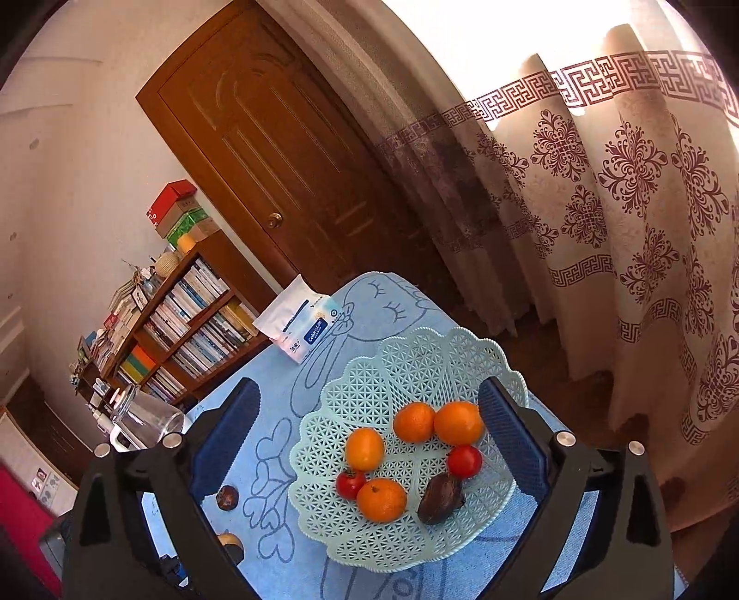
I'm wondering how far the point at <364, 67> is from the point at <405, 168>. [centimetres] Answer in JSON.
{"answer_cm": 36.2}
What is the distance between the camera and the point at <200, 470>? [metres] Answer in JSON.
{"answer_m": 0.061}
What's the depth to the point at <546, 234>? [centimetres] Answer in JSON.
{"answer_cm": 49.0}
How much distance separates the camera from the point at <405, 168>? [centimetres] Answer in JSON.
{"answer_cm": 84.0}
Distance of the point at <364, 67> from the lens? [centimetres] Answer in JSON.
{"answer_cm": 61.0}
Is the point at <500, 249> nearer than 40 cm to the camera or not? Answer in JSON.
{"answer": false}
